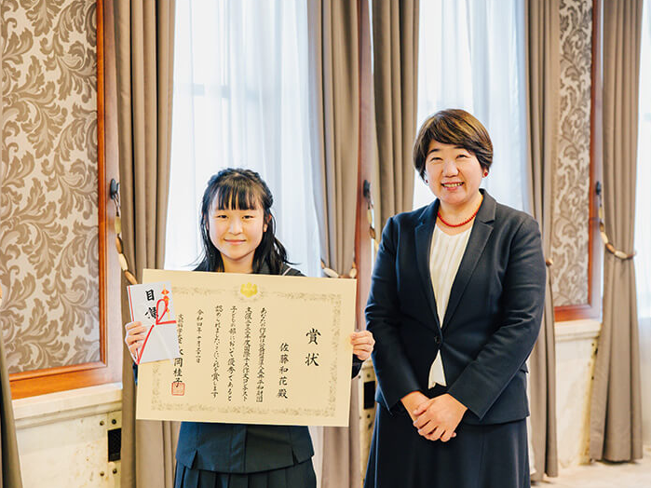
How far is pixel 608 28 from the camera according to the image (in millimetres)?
3553

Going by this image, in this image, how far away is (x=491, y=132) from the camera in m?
3.31

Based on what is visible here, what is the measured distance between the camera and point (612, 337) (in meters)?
3.61

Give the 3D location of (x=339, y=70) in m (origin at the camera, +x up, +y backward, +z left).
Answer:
(0.71, -2.74, -0.06)

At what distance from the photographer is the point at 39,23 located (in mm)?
2232

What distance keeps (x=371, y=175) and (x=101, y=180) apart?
3.73ft

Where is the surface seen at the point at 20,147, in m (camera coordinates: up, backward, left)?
(0.32, -2.21, 1.01)

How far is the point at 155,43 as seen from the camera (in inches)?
91.5

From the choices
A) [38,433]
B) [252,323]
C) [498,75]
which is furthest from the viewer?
[498,75]

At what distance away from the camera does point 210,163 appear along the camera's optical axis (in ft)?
8.36

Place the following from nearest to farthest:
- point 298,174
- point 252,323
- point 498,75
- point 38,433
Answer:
point 252,323
point 38,433
point 298,174
point 498,75

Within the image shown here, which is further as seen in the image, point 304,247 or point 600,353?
point 600,353

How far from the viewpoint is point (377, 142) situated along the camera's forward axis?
115 inches

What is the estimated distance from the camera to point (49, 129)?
227 centimetres

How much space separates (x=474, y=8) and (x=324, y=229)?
1392mm

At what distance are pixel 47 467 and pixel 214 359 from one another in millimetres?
1046

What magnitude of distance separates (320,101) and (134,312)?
1.46 m

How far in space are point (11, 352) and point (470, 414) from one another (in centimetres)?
152

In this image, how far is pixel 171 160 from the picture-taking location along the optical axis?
249cm

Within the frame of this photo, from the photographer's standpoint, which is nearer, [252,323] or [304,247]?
[252,323]

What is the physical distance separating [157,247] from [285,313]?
920mm

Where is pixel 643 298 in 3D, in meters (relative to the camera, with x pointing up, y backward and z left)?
(-0.31, -3.79, -1.80)

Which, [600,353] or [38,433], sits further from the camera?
[600,353]
